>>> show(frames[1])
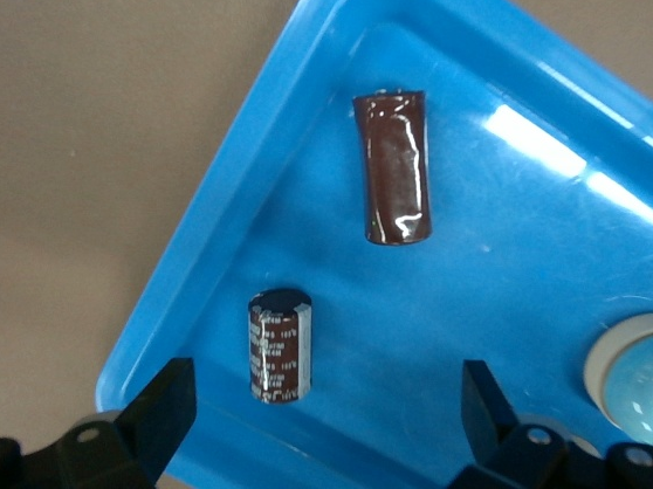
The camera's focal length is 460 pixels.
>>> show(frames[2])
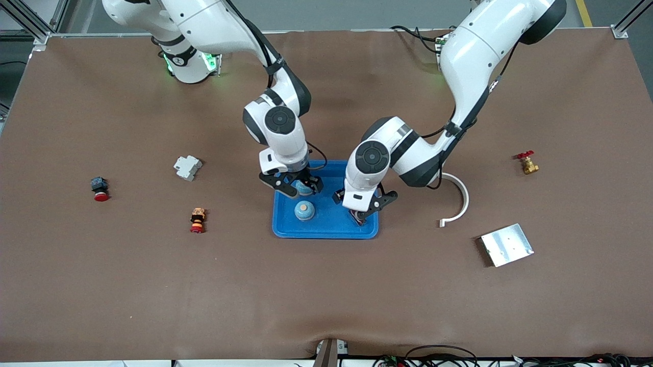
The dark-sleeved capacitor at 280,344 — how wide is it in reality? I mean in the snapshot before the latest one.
2.7 cm
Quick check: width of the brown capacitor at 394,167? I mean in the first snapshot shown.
2.4 cm
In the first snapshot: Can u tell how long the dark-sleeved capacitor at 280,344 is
5.2 cm
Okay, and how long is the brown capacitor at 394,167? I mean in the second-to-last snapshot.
6.1 cm
